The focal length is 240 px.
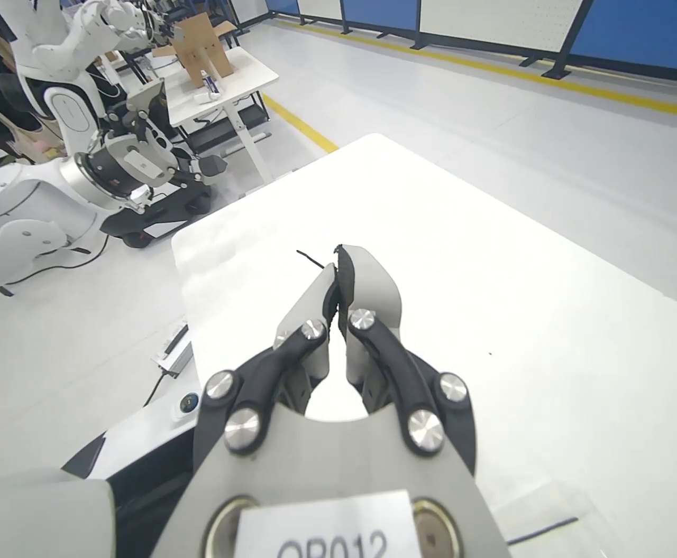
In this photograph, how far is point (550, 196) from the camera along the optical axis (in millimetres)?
1146

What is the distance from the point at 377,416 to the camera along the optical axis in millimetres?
62

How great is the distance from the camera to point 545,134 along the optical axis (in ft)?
4.401

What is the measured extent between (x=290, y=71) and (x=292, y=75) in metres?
0.112

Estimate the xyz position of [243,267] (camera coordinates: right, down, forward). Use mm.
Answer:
(-221, 12, 461)

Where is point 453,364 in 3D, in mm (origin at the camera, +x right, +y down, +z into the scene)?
(128, 137, 308)

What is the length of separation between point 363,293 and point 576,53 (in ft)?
7.490

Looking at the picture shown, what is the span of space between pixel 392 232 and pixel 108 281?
5.476ft

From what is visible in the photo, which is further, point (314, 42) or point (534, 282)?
point (314, 42)

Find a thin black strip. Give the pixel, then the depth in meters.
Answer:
(545, 530), 0.219 meters

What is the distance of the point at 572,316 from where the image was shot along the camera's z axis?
309 mm

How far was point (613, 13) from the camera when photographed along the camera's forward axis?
1.212 metres

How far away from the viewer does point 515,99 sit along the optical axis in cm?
154.2

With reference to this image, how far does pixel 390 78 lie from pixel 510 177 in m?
1.478

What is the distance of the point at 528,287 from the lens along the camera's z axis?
339 millimetres

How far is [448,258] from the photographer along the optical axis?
15.26 inches

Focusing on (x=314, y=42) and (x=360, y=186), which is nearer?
(x=360, y=186)

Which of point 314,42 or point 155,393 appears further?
point 314,42
